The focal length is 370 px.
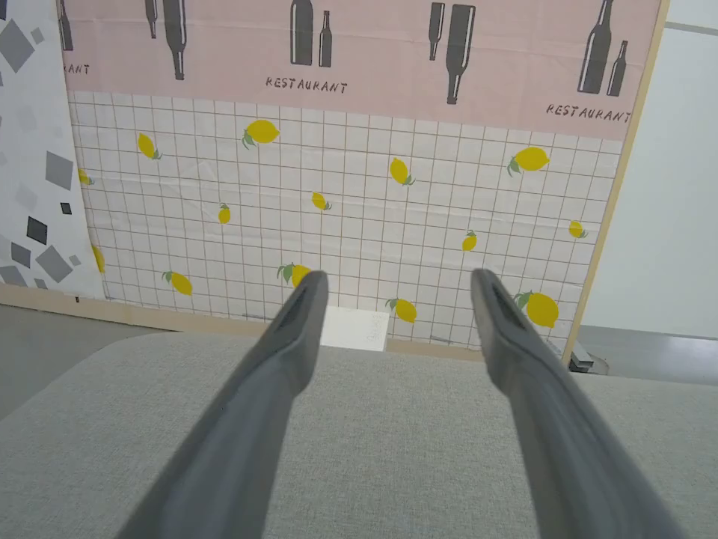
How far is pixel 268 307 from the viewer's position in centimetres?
101.0

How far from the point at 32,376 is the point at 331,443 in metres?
0.994

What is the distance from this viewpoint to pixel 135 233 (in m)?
0.986

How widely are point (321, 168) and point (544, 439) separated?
82.0 cm

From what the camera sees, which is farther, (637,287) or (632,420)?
(637,287)

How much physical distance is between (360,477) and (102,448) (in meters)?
0.205

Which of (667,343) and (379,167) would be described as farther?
(667,343)

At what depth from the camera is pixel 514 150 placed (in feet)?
2.515

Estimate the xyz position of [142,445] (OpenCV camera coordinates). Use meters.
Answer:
(-0.172, 0.140, 0.301)

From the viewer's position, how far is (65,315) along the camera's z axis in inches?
45.19

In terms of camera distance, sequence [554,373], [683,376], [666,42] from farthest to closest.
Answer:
[683,376] > [666,42] > [554,373]

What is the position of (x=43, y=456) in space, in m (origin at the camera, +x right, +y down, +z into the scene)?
(-0.244, 0.144, 0.291)

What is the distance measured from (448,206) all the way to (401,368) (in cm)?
52.2

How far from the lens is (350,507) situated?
0.825 ft

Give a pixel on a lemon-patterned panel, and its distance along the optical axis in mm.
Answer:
(356, 209), 870 mm

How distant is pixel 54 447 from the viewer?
0.982ft

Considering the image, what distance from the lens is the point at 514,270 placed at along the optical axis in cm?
86.2

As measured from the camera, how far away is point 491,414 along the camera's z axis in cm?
33.6
